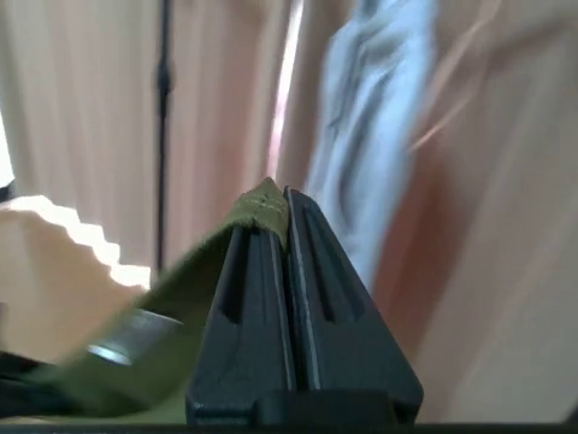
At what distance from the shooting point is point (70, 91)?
3.113 ft

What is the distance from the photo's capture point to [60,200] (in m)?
1.229

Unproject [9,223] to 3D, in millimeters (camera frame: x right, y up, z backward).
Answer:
(-1092, -26, -1419)

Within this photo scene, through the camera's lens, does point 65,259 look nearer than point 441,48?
No

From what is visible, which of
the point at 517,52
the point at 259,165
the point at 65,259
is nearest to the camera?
the point at 517,52

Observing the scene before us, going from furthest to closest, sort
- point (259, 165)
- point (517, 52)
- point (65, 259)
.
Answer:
point (65, 259), point (259, 165), point (517, 52)

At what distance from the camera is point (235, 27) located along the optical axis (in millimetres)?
648

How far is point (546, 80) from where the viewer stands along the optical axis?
54.0 cm

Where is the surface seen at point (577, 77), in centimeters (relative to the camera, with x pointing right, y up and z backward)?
(35.8, 17.4, -52.2)

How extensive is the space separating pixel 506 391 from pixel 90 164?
42.95 inches

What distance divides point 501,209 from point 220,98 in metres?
0.501

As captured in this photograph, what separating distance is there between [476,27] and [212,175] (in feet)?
1.699

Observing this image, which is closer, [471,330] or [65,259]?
[471,330]

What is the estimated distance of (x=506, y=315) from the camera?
69.5 cm

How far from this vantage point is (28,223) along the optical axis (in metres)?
1.432

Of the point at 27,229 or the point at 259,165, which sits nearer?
the point at 259,165

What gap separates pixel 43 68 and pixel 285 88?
2.366ft

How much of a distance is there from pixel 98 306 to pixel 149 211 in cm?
38.1

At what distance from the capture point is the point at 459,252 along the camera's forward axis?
2.253 feet

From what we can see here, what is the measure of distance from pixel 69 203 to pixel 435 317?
1.109 meters

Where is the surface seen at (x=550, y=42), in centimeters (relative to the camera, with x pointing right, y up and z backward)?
(32.9, 22.0, -52.4)

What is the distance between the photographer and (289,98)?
26.80 inches

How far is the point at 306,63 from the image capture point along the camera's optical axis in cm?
64.8
